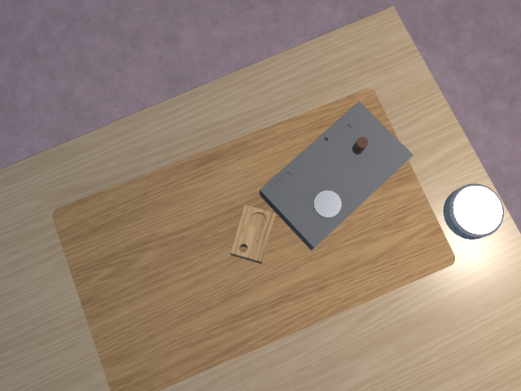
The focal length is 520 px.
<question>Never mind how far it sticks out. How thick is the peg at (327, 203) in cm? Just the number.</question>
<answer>4.2</answer>
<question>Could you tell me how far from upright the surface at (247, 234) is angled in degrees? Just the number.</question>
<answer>90</answer>
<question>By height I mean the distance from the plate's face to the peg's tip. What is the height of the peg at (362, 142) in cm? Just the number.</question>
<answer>3.5</answer>
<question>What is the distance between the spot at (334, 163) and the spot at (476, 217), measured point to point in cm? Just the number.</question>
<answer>23.4</answer>
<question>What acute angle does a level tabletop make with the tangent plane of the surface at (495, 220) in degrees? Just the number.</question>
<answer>2</answer>
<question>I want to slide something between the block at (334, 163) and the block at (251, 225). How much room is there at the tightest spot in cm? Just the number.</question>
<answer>0.7</answer>
